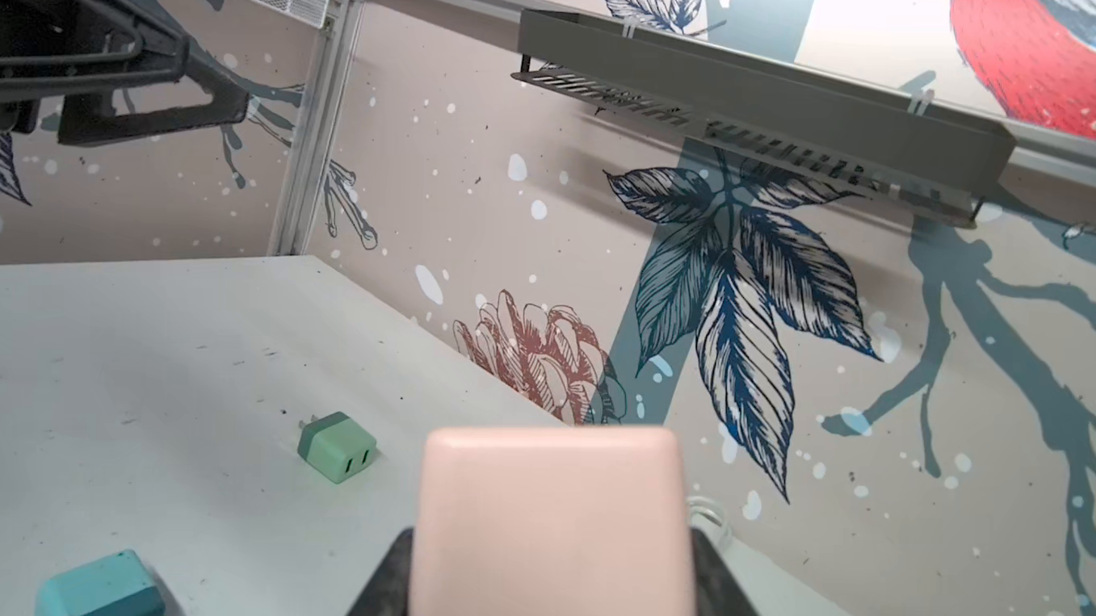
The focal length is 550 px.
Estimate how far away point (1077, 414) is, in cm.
45.3
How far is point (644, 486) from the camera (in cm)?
7.9
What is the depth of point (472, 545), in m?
0.076
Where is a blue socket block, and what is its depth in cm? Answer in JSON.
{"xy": [99, 610], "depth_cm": 26.0}
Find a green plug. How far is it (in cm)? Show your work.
Pixel: (337, 446)
Endpoints: (307, 423), (363, 468)
Size in pixels = sqrt((363 - 307)^2 + (468 - 423)^2) = 72 px
Physical size: about 5.6 cm
Distance from the camera = focal length * physical size / size in pixels = 550 * 5.6 / 72 = 42.8 cm
